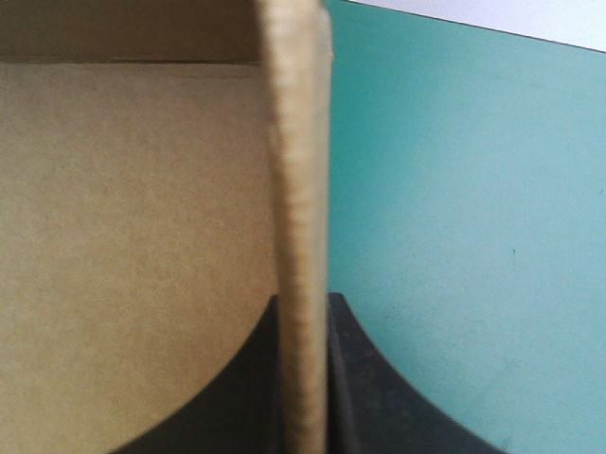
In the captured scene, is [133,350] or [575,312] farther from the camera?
[575,312]

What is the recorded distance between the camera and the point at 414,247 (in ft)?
1.342

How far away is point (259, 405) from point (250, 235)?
100mm

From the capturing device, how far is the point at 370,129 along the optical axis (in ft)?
1.519

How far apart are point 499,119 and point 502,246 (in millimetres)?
123

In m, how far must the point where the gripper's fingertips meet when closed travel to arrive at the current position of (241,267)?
0.054

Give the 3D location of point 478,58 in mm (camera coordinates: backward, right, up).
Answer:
(-465, 174, 145)

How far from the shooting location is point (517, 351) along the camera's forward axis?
1.183 feet

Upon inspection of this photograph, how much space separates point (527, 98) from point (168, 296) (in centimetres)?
39.3

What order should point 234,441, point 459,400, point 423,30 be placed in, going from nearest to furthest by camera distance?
point 234,441 < point 459,400 < point 423,30

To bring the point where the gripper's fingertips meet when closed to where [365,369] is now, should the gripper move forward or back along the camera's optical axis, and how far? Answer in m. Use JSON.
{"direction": "back", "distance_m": 0.039}

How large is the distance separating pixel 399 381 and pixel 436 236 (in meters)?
0.342

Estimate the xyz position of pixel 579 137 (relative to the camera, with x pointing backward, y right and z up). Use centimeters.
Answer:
(-41.2, 24.1, 5.9)

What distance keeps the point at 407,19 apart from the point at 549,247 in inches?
10.91

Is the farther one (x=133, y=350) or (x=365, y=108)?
(x=365, y=108)

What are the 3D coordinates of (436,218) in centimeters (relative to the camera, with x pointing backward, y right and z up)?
(-41.4, 11.9, -1.2)

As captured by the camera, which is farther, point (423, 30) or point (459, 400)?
point (423, 30)

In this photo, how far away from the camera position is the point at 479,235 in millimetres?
400

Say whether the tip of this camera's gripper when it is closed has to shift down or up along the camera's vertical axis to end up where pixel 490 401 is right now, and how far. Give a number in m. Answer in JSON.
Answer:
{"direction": "down", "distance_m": 0.115}

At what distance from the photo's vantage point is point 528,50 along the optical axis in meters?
0.455

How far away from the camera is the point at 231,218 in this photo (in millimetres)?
168

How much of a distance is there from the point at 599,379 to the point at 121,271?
34.5cm

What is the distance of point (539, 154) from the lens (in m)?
0.414

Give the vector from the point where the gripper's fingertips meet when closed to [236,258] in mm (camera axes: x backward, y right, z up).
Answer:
(-47, -25, 13)

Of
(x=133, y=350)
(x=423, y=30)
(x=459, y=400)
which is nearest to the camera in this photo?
(x=133, y=350)

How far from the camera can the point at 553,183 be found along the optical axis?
40.2 cm

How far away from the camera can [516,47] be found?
1.508 feet
